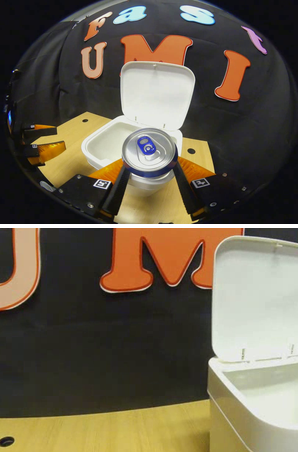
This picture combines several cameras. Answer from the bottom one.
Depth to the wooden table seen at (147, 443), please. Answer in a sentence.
Relative to the camera, the wooden table seen at (147, 443) sits at a depth of 21.5 inches.
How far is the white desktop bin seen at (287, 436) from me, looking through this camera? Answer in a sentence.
From where the picture was taken, the white desktop bin seen at (287, 436) is about 5.8 inches away.
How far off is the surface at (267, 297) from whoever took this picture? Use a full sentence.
The camera's distance to the surface at (267, 297) comes out to 11.5 inches.
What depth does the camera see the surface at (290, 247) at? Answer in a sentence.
The range from the camera to the surface at (290, 247) is 10.3 inches.
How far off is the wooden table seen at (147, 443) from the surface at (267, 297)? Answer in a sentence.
The real-world distance between the surface at (267, 297) and the wooden table seen at (147, 443) is approximately 18.8 inches.
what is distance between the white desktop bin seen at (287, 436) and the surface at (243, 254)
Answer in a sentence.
The 3D distance between the white desktop bin seen at (287, 436) and the surface at (243, 254) comes to 9.7 inches.
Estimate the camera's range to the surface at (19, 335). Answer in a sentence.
The surface at (19, 335) appears at a camera distance of 20.6 inches.
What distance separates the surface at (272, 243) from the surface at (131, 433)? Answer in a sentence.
A straight line from the surface at (272, 243) to the surface at (131, 433) would be 22.9 inches long.
